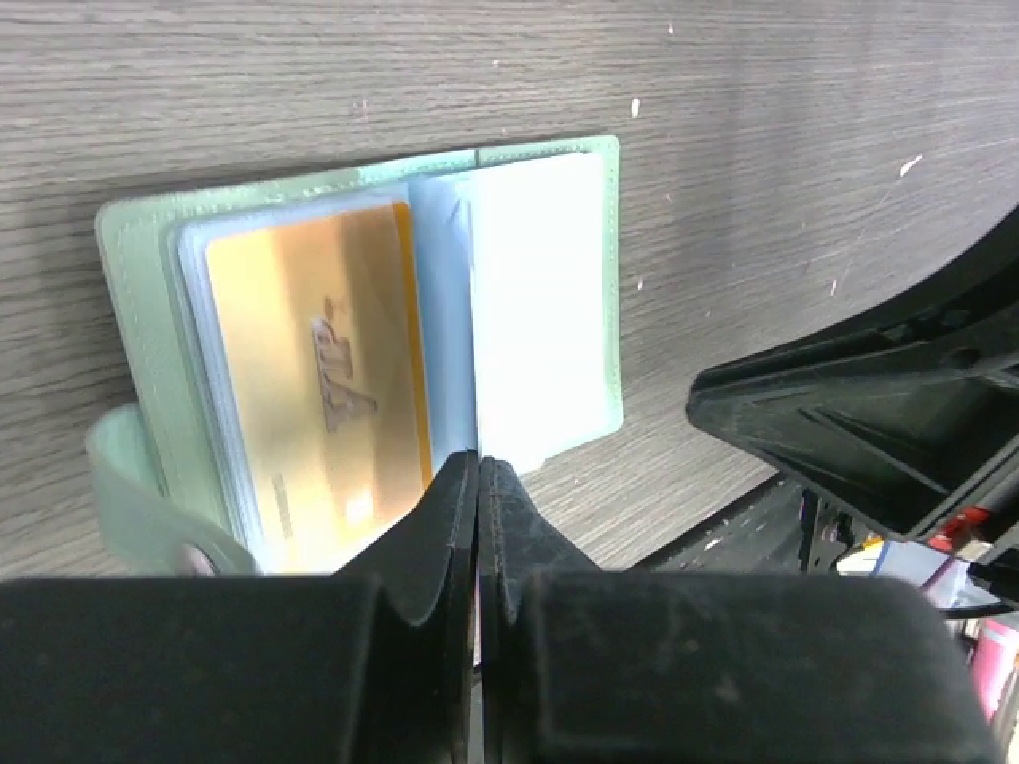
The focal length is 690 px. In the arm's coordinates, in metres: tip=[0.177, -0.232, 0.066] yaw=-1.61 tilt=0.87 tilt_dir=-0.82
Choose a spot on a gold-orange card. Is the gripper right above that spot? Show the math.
Gold-orange card: at (312, 382)
Where the gripper would land: (376, 419)
Offset right in the picture: about -0.017 m
Offset up in the picture: about 0.013 m
Picture right, in the arm's axes = (cos(yaw), sin(yaw)) = (cos(-1.61), sin(-1.61)) = (-0.039, -0.999)
Picture up, in the arm's axes = (-sin(yaw), cos(yaw)) = (0.999, -0.039)
Move = offset right * picture right + offset up * picture up = -0.017 * (-0.039, -0.999) + 0.013 * (0.999, -0.039) = (0.014, 0.016) m
Target = tip + move = (0.177, -0.232) + (0.014, 0.016) = (0.191, -0.216) m
Distance to move = sqrt(0.014^2 + 0.016^2) = 0.021 m
Lined up (within 0.02 m)? 0.021 >= 0.02, so no
